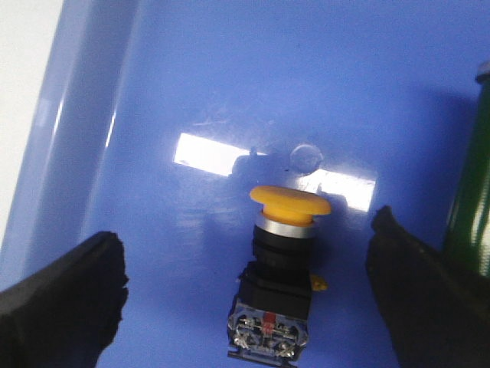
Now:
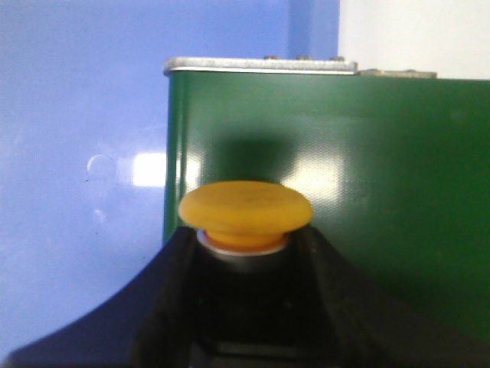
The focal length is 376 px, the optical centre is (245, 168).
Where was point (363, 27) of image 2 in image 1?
out of view
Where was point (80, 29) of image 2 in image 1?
out of view
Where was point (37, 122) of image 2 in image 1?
[247, 95]
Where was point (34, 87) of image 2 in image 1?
[251, 56]
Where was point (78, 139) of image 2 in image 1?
[287, 123]
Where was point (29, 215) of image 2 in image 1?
[217, 193]
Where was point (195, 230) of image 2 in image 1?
moved
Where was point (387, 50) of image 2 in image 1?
out of view
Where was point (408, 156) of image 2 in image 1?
out of view
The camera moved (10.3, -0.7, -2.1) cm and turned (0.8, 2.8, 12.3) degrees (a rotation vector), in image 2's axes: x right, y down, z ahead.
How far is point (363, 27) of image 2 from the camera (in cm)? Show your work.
Same point in image 1: out of view, so can't triangulate
Depth by eye ≈ 21.4 cm
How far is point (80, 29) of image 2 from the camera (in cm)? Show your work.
Same point in image 1: out of view, so can't triangulate
Depth by eye ≈ 22.0 cm
